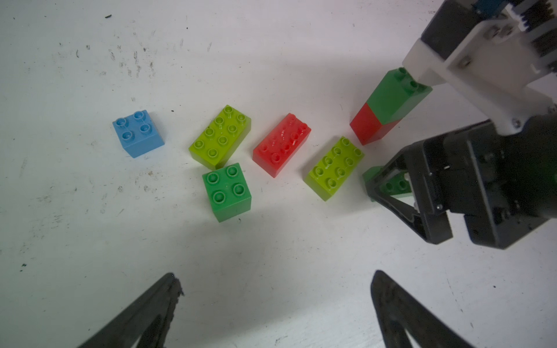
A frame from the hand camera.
> Which side would I find the green square brick @ (227, 189) on relative to my fingers, left or right?
Left
> Hey, is the hand aimed at the lime oblong brick @ (215, 145) to within about 3 cm?
No
> To center the gripper on the blue square @ (140, 138), go left or right?
Left
> What depth would a depth sensor at the camera report for the blue square @ (140, 138) (centimeters)? Roughly is fine.
18 cm
> Up or down, and how much, to bring the fingers in line with the blue square @ (140, 138) in the wrist camera picture (centimeters)? Roughly is fine.
3 cm up
